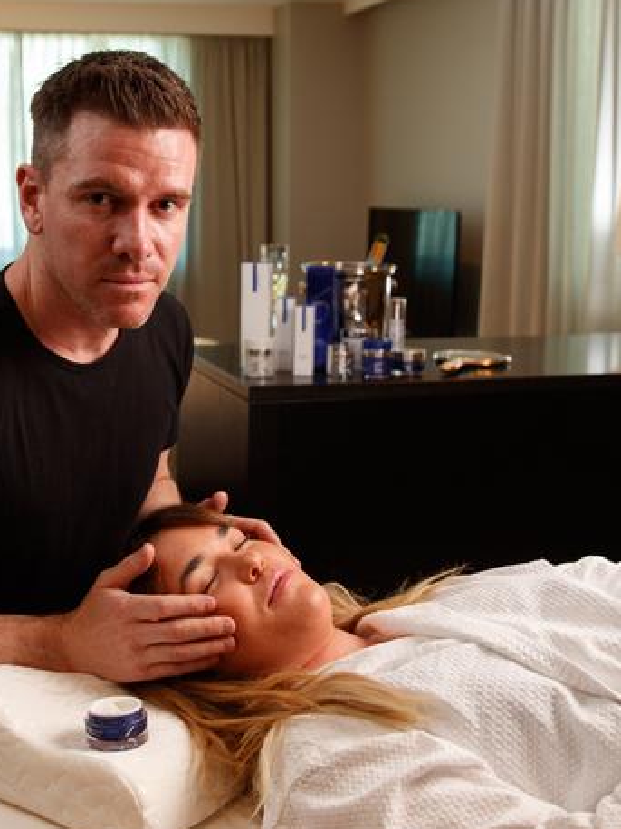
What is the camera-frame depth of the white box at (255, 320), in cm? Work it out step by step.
Edges: (257, 261), (257, 377)
Real size across the view: about 24.0 cm
Size in pixels = 377 - 261 = 116 px
Focal length: about 1310 px
Distance = focal length * real size / size in pixels = 1310 * 24.0 / 116 = 271.0 cm
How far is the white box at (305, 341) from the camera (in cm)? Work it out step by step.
Edges: (305, 304), (303, 378)
Real size across the view: about 15.2 cm
Size in pixels = sqrt((305 - 303)^2 + (378 - 304)^2) = 74 px
Distance = focal length * real size / size in pixels = 1310 * 15.2 / 74 = 269.1 cm
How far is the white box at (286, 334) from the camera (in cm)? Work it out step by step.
Edges: (286, 296), (283, 373)
Real size across the view: about 16.3 cm
Size in pixels = sqrt((286 - 283)^2 + (373 - 296)^2) = 77 px
Distance = focal length * real size / size in pixels = 1310 * 16.3 / 77 = 277.3 cm
